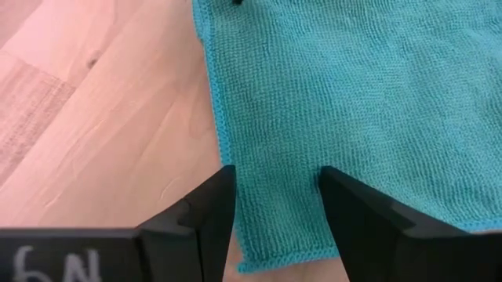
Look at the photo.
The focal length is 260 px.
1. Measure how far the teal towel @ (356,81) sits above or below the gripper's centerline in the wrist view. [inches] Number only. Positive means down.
-1.5
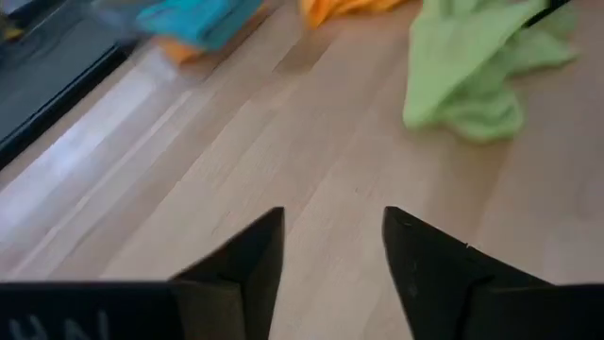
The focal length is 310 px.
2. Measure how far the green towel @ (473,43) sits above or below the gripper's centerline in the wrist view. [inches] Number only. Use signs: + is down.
-2.8
